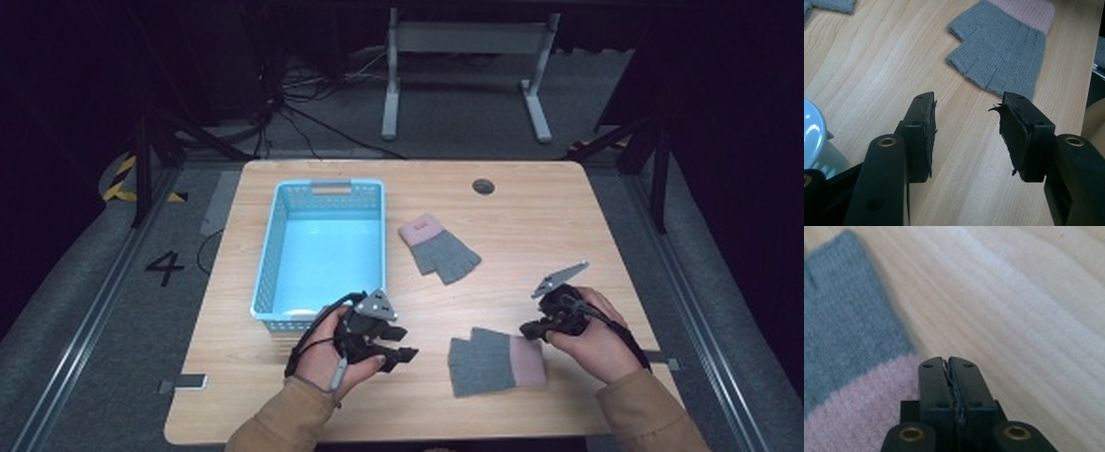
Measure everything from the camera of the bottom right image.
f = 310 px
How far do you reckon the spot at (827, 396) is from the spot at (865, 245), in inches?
~2.8 inches.
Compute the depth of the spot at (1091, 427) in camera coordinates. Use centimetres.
~12.8 centimetres.
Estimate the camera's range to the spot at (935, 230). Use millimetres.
~145 millimetres.
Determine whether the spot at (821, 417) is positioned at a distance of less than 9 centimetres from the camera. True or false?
False.
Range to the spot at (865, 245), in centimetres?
~14.3 centimetres.
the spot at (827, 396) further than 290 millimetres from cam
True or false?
False.
